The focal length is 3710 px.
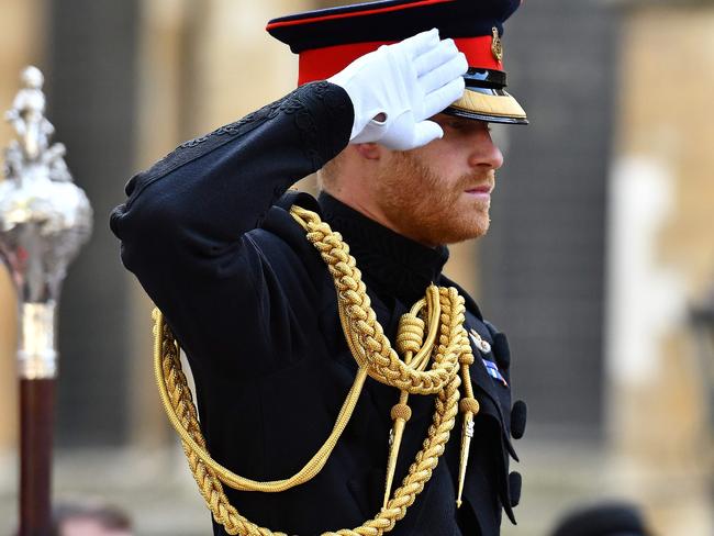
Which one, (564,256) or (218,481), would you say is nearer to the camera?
(218,481)

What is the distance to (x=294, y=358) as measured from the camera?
235 inches

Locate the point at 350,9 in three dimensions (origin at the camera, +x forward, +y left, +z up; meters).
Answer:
(6.27, 0.01, 0.44)

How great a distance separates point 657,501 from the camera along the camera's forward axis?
68.3 ft

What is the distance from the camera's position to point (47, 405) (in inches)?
295

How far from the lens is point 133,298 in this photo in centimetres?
2450

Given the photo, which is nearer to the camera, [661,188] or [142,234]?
[142,234]

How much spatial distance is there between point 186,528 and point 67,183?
40.0 feet

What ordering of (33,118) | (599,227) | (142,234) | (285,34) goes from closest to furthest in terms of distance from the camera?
1. (142,234)
2. (285,34)
3. (33,118)
4. (599,227)

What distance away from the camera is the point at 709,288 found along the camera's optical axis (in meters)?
22.3

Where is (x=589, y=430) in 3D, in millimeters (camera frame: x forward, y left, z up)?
(24266, -1518, -1058)

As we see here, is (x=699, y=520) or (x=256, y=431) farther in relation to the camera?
(x=699, y=520)

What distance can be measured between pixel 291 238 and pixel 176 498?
1608 cm

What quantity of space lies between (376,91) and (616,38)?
18.4 metres

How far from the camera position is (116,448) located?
80.5 feet

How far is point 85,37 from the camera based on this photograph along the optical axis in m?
24.3

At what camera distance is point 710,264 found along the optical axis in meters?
22.5

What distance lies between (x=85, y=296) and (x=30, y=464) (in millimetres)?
17247

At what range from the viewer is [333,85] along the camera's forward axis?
19.0ft

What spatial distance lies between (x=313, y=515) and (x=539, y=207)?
18866 millimetres

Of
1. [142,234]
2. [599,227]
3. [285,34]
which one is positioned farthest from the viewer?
[599,227]

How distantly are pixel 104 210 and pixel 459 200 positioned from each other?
1766cm

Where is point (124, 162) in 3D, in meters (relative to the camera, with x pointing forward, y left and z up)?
(24.06, 1.50, 0.69)
